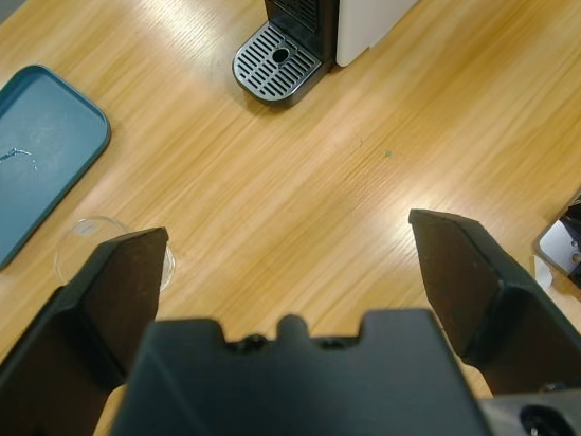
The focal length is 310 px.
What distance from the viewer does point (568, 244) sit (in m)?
0.299

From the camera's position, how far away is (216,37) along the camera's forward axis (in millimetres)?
407

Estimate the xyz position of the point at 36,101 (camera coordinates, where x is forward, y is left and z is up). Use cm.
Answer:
(40.8, 32.1, 14.7)

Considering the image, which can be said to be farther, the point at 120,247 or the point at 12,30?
the point at 12,30

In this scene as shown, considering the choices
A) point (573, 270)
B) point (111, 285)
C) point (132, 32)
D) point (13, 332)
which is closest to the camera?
point (111, 285)

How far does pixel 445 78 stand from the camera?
36.5 cm

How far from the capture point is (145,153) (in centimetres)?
37.8

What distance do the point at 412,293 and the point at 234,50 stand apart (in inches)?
13.70

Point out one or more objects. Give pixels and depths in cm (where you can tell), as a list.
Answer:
- coffee machine (352, 7): 30.2 cm
- glass cup (85, 242)
- blue tray (19, 166): 38.7 cm

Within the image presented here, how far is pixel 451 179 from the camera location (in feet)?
1.103

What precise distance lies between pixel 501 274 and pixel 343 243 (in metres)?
0.257

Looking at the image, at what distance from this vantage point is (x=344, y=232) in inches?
13.10

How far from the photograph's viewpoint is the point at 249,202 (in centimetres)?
35.1

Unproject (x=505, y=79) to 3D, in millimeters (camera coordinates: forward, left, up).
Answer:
(358, -235, 150)

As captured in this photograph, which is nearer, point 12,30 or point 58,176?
point 58,176

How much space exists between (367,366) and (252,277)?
0.957 ft

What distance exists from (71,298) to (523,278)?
0.107m

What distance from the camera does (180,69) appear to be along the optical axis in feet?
1.317
